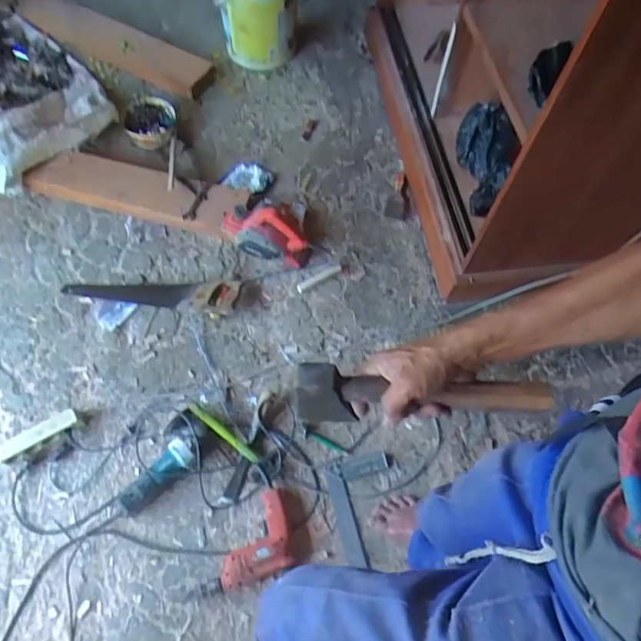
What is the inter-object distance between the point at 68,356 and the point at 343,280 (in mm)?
776

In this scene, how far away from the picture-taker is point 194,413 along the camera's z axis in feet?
4.22

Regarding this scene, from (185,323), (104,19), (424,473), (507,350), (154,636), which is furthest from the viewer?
(104,19)

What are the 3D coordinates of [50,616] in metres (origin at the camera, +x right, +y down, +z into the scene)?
(-0.577, 0.632, 1.111)

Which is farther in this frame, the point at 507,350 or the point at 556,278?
the point at 556,278

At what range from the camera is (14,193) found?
60.11 inches

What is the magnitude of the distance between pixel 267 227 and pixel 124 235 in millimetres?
443

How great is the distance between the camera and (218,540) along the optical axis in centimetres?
120.2

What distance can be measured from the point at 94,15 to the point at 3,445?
4.662ft

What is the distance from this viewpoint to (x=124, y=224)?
154.8cm

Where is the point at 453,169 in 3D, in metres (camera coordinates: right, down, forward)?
(0.410, -0.465, 1.594)

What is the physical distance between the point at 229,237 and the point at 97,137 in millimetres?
541

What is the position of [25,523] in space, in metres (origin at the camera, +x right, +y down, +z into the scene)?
(-0.677, 0.465, 1.191)

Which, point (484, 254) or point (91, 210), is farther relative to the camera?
point (91, 210)

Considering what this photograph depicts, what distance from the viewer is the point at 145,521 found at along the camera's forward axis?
1.20 m

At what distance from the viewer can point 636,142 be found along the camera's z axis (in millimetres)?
1008

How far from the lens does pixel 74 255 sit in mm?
1505

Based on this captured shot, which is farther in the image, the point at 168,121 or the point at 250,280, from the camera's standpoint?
the point at 168,121

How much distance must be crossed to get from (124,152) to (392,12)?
1115 millimetres

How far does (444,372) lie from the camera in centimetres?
52.5

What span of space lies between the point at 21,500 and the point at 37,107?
1123 millimetres

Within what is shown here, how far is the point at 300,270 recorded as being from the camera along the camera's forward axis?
152.3 cm

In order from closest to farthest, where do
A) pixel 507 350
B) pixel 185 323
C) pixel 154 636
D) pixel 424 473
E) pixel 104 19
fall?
pixel 507 350 < pixel 154 636 < pixel 424 473 < pixel 185 323 < pixel 104 19
